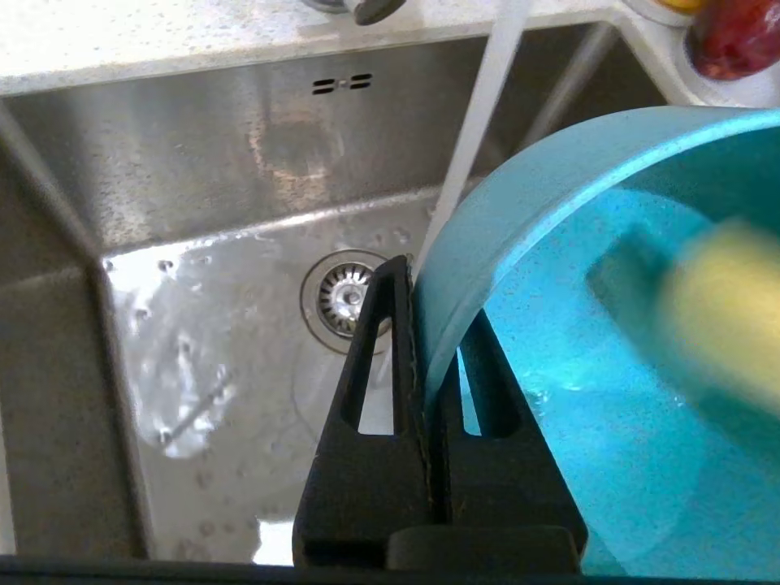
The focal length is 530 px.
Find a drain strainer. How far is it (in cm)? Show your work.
Position in the image: (337, 279)
Opposite edges: (316, 338), (352, 250)
Apparent size = √((352 − 316)² + (338 − 250)²) = 95 px
Real size ≈ 9.8 cm
Distance from the camera = focal length × real size / apparent size = 530 × 9.8 / 95 = 54.7 cm
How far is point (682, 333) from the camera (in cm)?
15.3
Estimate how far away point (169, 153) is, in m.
0.418
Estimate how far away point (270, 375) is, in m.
0.493
